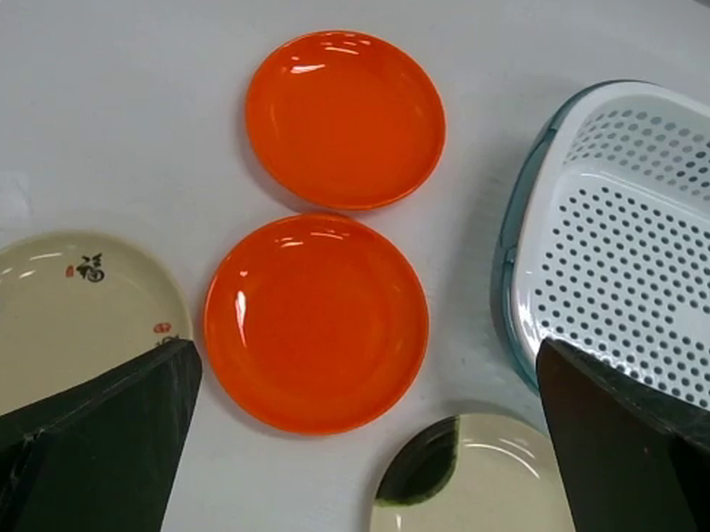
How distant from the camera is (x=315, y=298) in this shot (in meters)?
0.404

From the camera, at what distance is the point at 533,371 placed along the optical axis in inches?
12.85

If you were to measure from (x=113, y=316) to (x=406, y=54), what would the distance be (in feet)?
0.966

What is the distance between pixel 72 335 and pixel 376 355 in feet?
0.657

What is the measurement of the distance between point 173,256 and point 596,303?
315 mm

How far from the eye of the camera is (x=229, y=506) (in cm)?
36.4

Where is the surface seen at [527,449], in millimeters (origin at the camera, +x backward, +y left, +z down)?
(-391, -122, 129)

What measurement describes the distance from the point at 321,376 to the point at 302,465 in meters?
0.060

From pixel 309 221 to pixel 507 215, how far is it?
138 mm

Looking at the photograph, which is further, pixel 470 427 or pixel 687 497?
pixel 470 427

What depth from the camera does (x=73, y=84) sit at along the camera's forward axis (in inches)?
17.07

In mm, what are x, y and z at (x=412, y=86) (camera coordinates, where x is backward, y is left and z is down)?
(-461, -46, -143)

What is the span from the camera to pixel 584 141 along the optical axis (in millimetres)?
428

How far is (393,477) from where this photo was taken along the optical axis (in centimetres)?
36.6

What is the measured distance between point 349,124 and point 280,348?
181 mm

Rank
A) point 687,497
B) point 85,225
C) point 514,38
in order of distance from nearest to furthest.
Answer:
1. point 687,497
2. point 85,225
3. point 514,38

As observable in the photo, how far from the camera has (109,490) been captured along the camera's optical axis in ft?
0.346

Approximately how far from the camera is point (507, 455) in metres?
0.390

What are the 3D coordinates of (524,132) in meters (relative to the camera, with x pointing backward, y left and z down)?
(-0.473, -0.142, -0.111)

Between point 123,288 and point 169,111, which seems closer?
point 123,288

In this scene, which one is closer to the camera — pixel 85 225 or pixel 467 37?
pixel 85 225

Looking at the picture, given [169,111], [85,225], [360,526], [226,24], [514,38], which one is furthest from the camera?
[514,38]

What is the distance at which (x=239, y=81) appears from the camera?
17.79 inches
